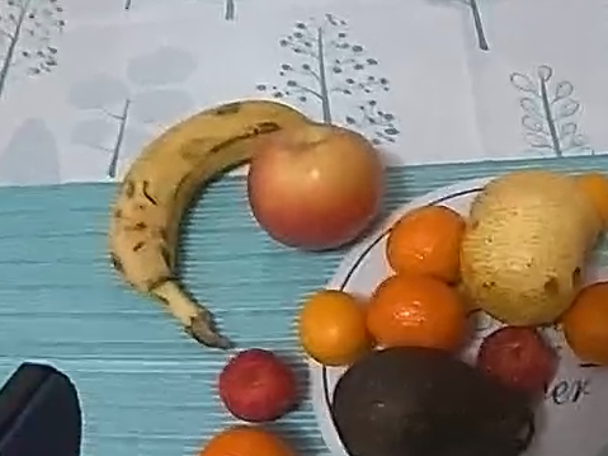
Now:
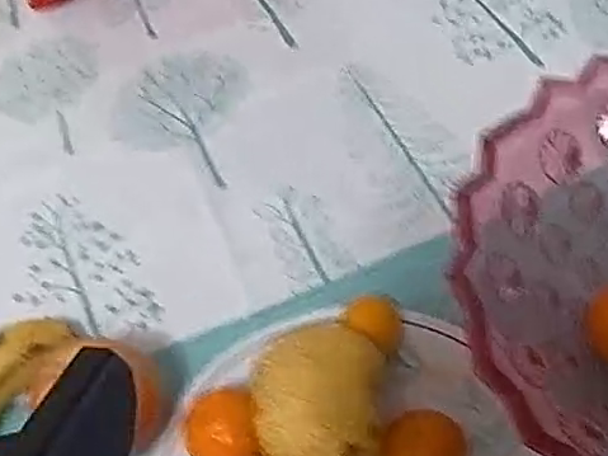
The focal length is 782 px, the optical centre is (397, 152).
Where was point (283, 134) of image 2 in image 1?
[552, 23]
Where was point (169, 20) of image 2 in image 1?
out of view
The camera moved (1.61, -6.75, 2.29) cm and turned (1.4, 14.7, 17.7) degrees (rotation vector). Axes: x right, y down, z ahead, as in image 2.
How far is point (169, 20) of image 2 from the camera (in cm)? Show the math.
Same point in image 1: out of view, so can't triangulate
Depth by eye: about 55.8 cm
